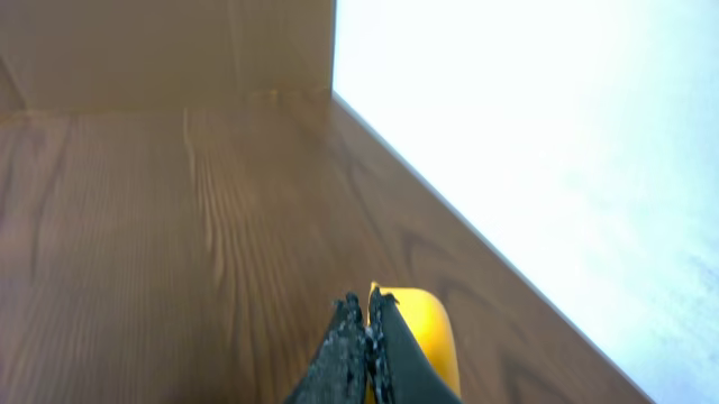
The z-distance from the camera to pixel <692, 283> is 29.8 centimetres.
As far as I can tell, pixel <457, 231> is 51.6 centimetres from the camera.
Along the camera's viewing axis, pixel <494, 228> is 49.0 centimetres out.
Between pixel <184, 161> and pixel <631, 27>, the nearer to the camera turns out to be pixel <631, 27>.
Pixel <184, 161> and pixel <494, 228> are 49.3 centimetres apart.
From where the picture was taken, pixel <361, 126> is about 75.3 centimetres away.
